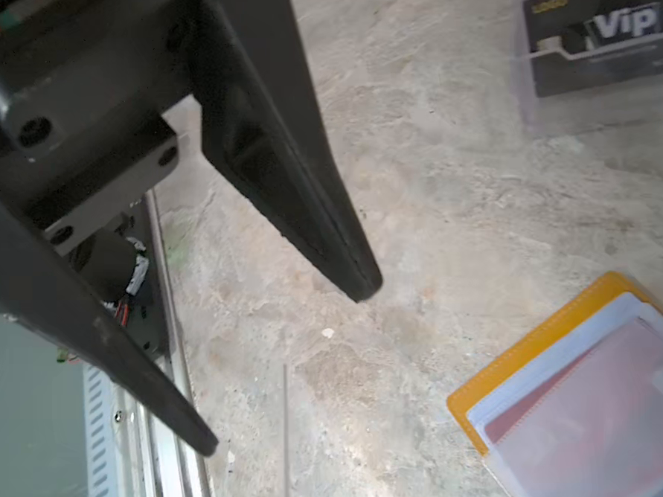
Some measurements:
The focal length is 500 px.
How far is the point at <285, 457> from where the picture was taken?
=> Depth: 12.6 in.
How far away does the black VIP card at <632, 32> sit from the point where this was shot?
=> I'd say 11.1 in.
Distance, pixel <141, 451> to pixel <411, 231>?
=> Looks like 10.7 in.
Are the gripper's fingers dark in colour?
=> Yes, they're dark.
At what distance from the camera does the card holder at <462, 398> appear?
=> Approximately 10.9 in.
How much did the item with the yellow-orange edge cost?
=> Can't tell from the photo.
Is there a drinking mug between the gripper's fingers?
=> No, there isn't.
